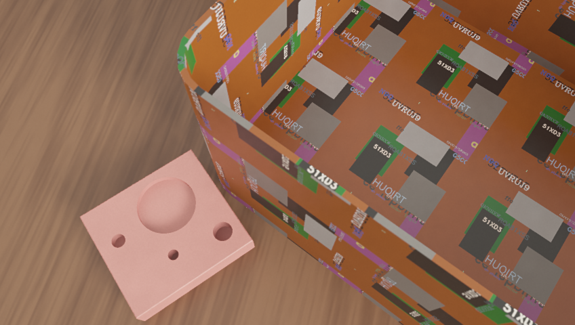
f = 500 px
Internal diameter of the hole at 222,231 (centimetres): 1.1 cm
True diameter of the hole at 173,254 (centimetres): 0.6 cm
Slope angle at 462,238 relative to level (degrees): 0°
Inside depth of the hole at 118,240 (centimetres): 0.6 cm
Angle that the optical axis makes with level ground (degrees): 68°
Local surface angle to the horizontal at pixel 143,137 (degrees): 0°
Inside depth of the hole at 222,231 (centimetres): 1.1 cm
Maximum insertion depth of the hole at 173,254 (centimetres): 0.9 cm
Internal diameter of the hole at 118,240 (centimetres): 0.8 cm
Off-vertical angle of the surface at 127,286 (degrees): 90°
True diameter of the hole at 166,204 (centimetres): 3.4 cm
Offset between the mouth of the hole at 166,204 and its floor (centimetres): 0.4 cm
